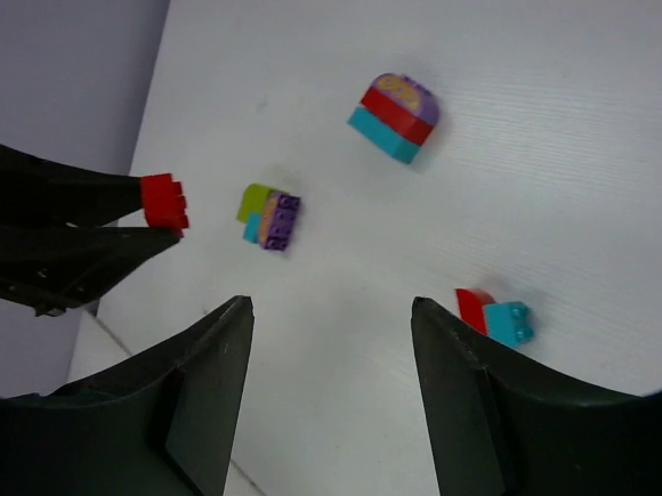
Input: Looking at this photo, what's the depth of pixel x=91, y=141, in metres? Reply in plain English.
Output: 0.725 m from the camera.
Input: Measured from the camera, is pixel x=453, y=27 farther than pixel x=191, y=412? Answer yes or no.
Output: yes
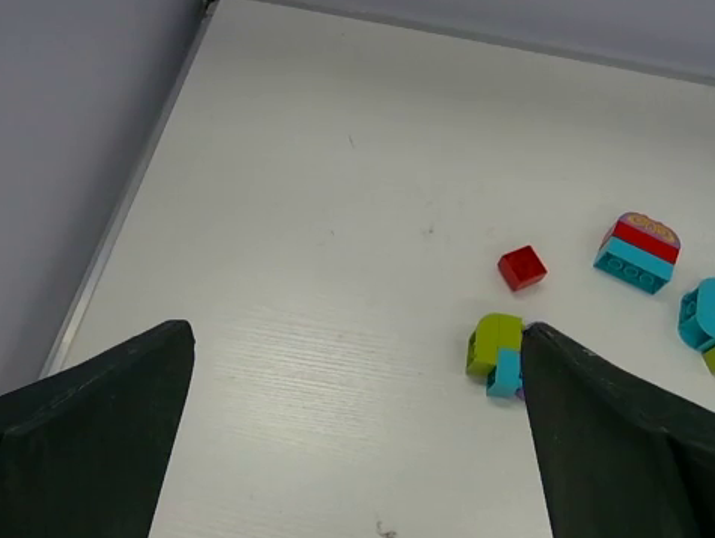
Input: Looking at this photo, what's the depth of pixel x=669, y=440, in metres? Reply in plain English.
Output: 0.074 m from the camera.
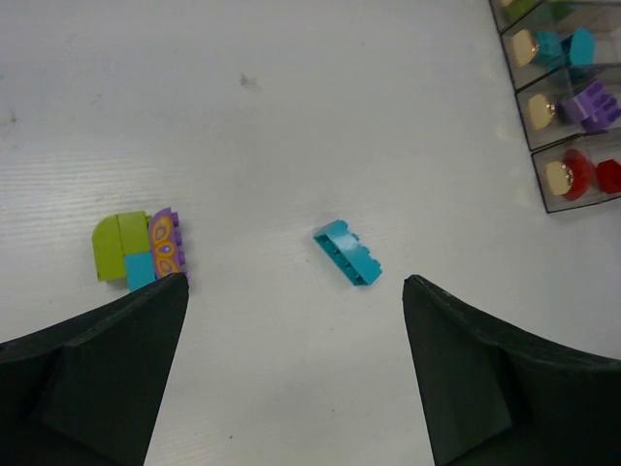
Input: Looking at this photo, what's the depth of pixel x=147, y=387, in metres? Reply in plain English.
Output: 0.113 m from the camera.
